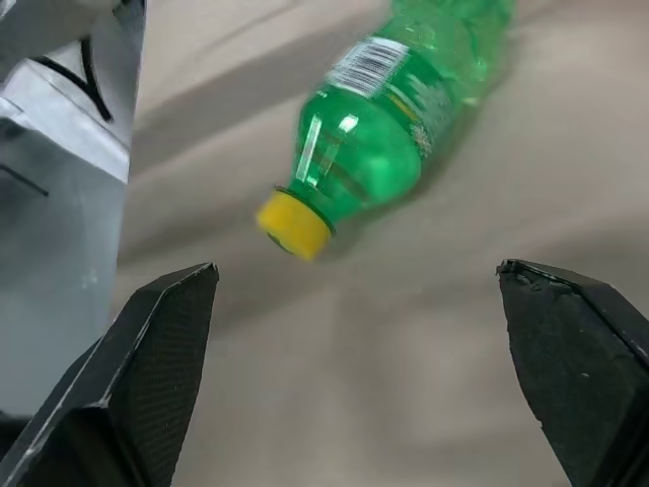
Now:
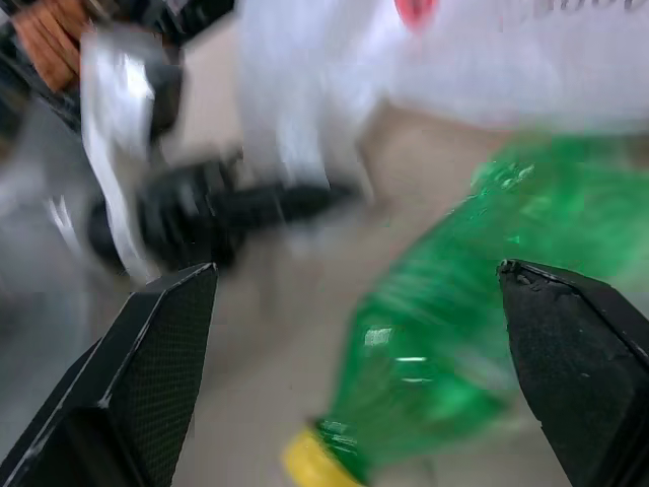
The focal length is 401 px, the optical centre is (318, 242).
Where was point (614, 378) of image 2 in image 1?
on the gripper
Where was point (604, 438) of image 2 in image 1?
on the gripper
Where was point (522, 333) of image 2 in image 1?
on the gripper
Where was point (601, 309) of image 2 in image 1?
on the gripper
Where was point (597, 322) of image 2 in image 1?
on the gripper
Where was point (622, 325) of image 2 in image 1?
on the gripper
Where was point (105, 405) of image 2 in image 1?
on the gripper
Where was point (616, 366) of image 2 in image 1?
on the gripper
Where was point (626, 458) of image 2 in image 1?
on the gripper
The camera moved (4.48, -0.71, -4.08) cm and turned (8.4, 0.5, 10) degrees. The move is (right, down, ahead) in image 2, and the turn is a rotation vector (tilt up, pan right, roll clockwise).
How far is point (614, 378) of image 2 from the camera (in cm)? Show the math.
Match in image 1: it moves with the camera, so can't triangulate
Depth ≈ 6.0 cm
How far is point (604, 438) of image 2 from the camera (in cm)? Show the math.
Match in image 1: it moves with the camera, so can't triangulate
Depth ≈ 6.2 cm
